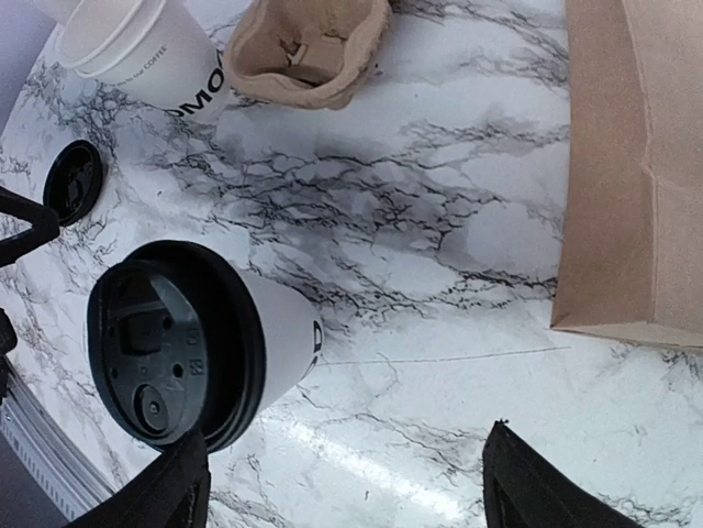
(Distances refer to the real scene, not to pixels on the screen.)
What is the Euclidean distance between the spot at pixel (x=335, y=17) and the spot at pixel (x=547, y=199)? 19.0 cm
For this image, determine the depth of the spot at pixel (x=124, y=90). 21.7 cm
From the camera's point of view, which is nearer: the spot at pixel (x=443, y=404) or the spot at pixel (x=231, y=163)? The spot at pixel (x=443, y=404)
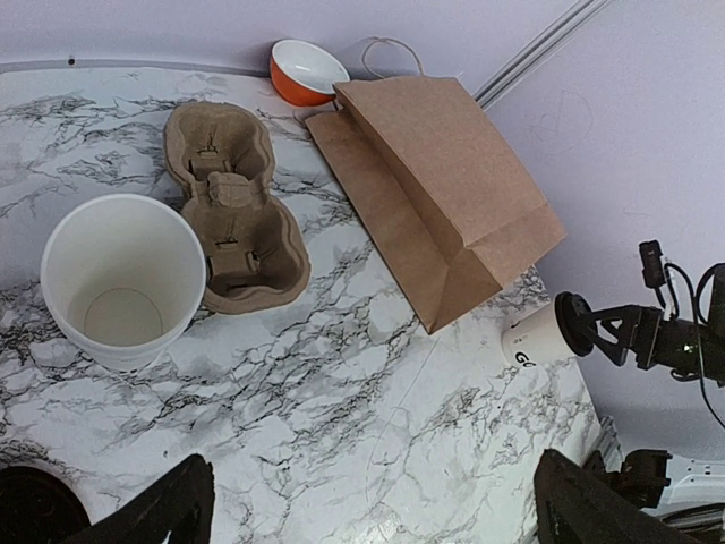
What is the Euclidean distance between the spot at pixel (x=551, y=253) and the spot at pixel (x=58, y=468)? 81.3 cm
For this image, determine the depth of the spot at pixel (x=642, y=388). 58.9 cm
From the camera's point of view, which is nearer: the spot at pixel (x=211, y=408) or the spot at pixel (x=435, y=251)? The spot at pixel (x=211, y=408)
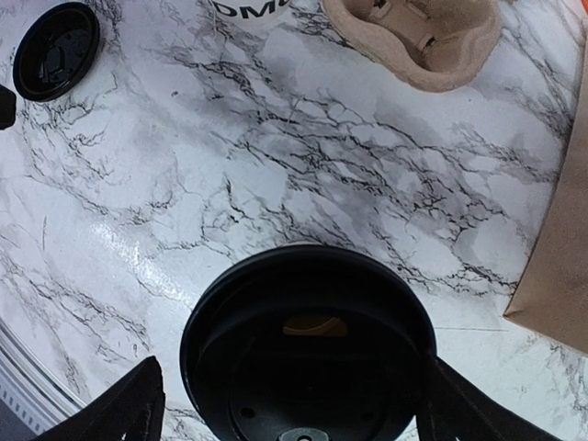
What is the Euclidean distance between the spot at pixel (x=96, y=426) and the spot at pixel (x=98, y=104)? 22.7 cm
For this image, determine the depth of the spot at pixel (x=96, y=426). 5.4 cm
